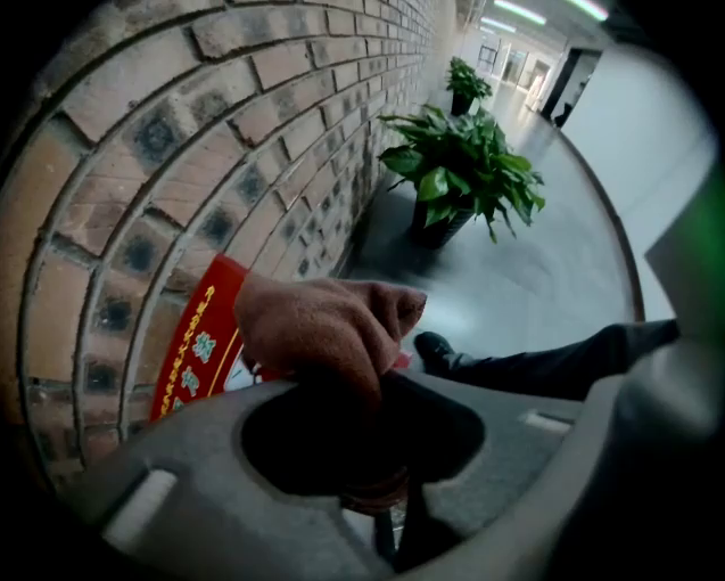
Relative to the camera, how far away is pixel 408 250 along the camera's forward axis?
817 mm

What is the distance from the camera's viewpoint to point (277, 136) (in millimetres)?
180

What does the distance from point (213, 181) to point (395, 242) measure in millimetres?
781

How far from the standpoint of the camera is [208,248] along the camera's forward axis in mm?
165

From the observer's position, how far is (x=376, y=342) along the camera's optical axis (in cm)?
9.6

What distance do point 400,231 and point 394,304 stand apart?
0.819 metres

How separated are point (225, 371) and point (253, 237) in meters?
0.199

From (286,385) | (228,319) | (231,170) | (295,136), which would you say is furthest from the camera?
(295,136)

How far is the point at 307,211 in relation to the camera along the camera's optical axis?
34.1 cm

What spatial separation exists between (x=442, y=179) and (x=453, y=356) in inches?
23.12

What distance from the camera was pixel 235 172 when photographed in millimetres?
154

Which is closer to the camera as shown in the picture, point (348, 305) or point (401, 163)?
point (348, 305)

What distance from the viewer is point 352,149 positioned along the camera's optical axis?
1.302ft

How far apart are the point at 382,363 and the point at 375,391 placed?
0.016 metres

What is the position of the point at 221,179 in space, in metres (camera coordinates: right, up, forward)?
(-0.163, 0.127, 0.142)

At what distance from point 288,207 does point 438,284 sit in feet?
2.305

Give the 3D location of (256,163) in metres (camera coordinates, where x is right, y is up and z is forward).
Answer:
(-0.142, 0.170, 0.176)

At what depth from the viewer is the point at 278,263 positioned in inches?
12.46

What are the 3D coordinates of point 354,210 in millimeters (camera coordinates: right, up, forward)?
(-30, 302, 608)

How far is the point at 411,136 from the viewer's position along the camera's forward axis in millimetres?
346

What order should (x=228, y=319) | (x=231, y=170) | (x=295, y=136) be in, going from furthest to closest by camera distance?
(x=295, y=136), (x=231, y=170), (x=228, y=319)

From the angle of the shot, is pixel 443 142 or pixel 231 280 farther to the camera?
pixel 443 142

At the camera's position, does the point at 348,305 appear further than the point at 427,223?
No
